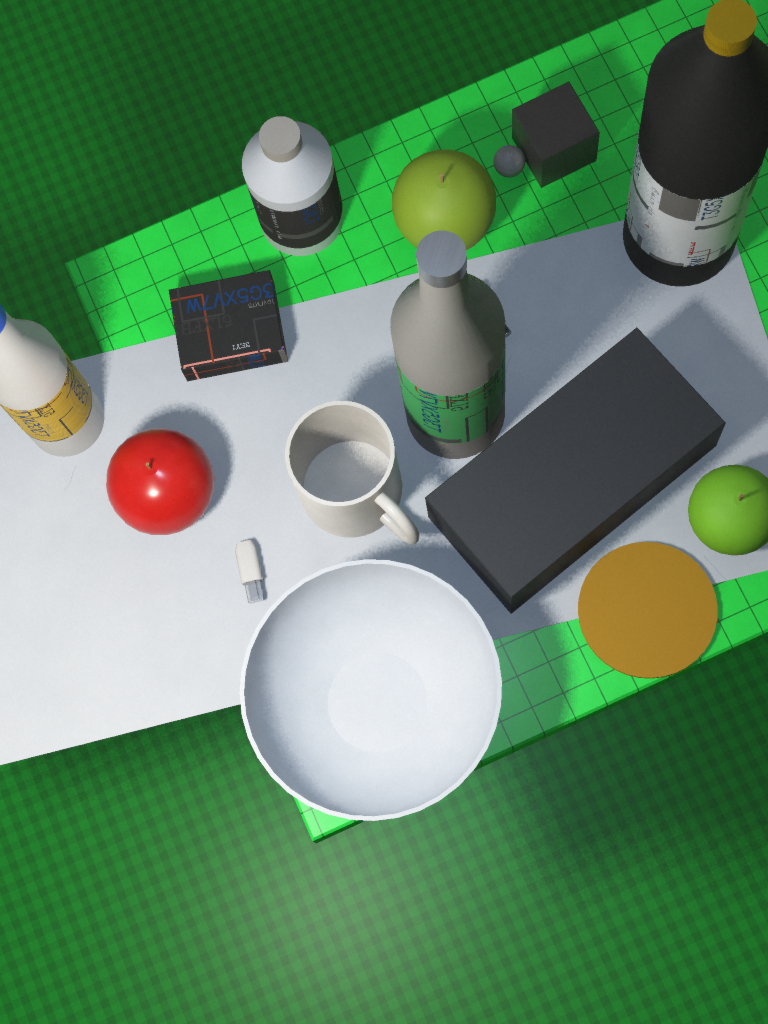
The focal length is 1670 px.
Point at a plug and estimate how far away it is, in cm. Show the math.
Position in the image: (250, 570)
Endpoints: (244, 541), (256, 601)
Span in the image = sqrt((256 - 244)**2 + (601 - 541)**2) = 61 px
Real span ~ 4.7 cm
Depth = focal length * real span / span in the image = 1670 * 4.7 / 61 = 128.7 cm
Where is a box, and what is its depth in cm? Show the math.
Position in the image: (228, 325)
Endpoints: (176, 335), (279, 315)
Span in the image = sqrt((279 - 176)**2 + (335 - 315)**2) = 105 px
Real span ~ 8.1 cm
Depth = focal length * real span / span in the image = 1670 * 8.1 / 105 = 128.8 cm
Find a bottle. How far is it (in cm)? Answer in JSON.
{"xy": [698, 148], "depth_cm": 107.7}
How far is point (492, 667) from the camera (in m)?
1.173
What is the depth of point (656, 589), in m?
1.233
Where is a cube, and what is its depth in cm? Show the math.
Position in the image: (555, 134)
Endpoints: (537, 97), (573, 171)
Span in the image = sqrt((573 - 537)**2 + (171 - 97)**2) = 82 px
Real span ~ 6.5 cm
Depth = focal length * real span / span in the image = 1670 * 6.5 / 82 = 132.4 cm
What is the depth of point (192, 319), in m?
1.288
